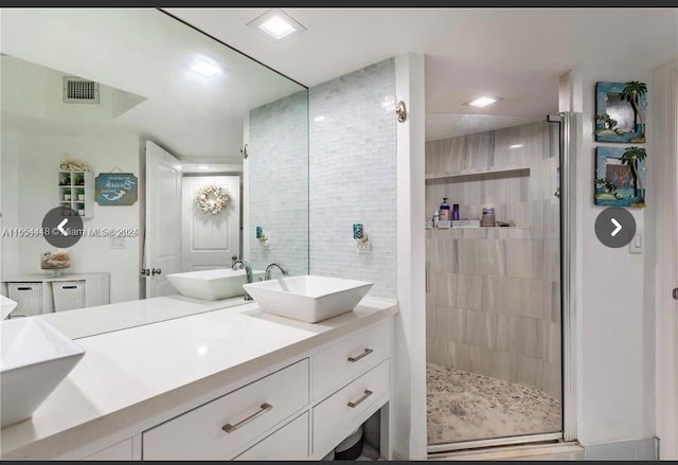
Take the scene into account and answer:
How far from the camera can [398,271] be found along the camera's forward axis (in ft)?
5.57

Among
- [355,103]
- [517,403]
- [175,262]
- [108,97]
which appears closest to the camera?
[108,97]

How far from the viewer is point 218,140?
1.66 meters

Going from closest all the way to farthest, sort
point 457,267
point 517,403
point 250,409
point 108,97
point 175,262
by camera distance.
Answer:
1. point 250,409
2. point 108,97
3. point 175,262
4. point 517,403
5. point 457,267

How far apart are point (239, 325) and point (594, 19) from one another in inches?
79.4

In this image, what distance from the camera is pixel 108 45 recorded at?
1286 mm

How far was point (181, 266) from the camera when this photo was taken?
1513mm

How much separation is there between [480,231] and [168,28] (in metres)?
2.51

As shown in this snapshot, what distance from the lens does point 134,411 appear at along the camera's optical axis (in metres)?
0.73

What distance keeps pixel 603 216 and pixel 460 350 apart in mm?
1589

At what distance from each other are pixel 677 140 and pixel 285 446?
7.93ft

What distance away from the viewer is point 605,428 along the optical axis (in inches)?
70.0

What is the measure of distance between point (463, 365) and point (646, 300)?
1.43m

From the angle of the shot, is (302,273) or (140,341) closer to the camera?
(140,341)

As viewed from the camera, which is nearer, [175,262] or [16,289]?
[16,289]

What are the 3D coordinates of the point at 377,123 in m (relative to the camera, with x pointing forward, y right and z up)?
(1.78, 0.21, 0.60)

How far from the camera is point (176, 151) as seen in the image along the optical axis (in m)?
1.49

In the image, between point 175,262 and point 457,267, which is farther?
point 457,267

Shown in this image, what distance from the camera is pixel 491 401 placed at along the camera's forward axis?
2334 mm

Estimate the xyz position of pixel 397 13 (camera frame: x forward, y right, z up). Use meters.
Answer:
(1.35, 0.25, 0.92)

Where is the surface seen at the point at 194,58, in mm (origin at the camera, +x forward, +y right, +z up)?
(1535, -692, 831)

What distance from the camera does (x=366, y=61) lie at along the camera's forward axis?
1751 mm

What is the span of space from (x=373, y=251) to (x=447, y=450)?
119cm
